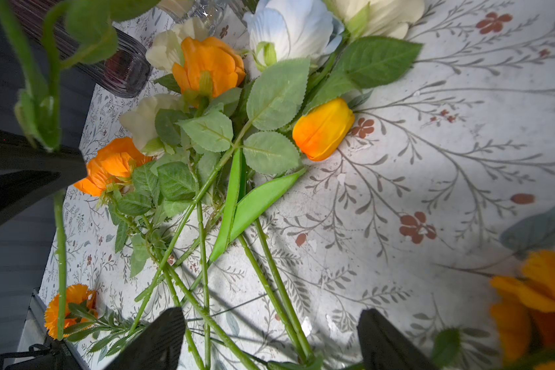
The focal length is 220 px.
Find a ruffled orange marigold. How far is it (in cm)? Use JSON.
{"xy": [110, 166], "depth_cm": 31.3}
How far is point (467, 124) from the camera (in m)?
0.14
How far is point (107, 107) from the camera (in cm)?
50.4
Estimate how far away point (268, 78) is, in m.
0.17
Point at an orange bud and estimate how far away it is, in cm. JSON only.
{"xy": [320, 129], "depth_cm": 15.4}
